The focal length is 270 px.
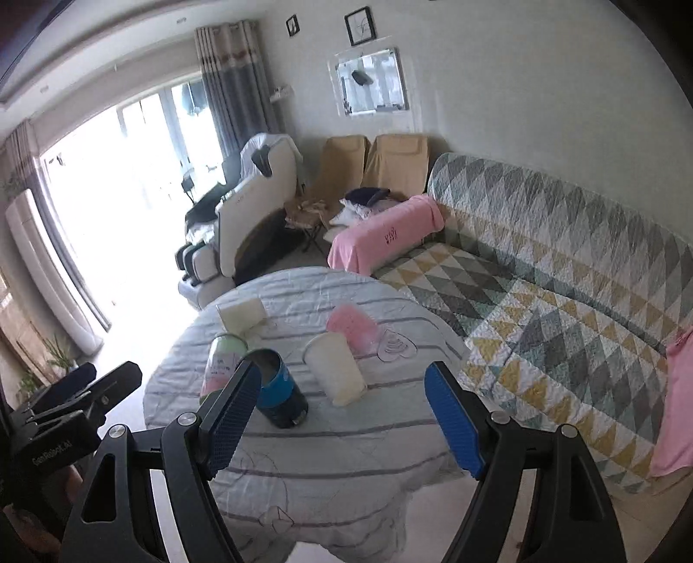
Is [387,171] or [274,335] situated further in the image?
[387,171]

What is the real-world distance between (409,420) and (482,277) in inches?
36.45

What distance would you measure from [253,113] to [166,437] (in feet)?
9.840

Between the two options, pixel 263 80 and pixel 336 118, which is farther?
pixel 263 80

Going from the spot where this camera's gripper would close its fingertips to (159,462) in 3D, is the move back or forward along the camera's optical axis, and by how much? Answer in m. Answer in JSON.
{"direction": "back", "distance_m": 0.069}

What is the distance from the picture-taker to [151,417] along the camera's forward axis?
370 millimetres

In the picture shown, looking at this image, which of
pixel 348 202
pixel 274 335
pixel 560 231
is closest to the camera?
pixel 274 335

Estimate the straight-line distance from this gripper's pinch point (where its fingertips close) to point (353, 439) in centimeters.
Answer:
23.7

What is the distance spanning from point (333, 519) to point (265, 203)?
2.028 m

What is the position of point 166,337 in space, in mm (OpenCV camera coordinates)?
(-1354, 310, 1724)

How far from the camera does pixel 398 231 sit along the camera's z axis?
116.7 cm

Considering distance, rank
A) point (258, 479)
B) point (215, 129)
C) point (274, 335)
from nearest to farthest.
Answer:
point (258, 479), point (274, 335), point (215, 129)

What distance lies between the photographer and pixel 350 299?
538 mm

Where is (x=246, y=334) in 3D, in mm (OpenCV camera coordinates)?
(-192, 76, 509)

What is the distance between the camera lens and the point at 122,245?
7.069 feet

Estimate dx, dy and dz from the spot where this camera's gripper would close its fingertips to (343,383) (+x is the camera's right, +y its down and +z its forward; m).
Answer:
(0.001, 0.076, 0.205)

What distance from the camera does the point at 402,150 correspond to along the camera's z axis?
56.62 inches

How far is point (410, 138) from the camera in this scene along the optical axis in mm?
1359

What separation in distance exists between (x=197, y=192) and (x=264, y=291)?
203.3 cm

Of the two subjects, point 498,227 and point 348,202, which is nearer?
point 498,227

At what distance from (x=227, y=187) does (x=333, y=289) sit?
2.102 meters

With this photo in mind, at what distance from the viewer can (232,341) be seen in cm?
42.5

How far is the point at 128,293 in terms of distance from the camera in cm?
244.9

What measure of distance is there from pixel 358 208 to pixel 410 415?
1.357 metres

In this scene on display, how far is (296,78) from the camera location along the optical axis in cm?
182.3

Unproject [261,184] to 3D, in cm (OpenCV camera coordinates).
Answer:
(-60.0, -84.0, 181.8)

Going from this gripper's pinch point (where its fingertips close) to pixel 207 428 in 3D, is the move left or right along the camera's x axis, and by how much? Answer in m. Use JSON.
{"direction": "left", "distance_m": 0.045}
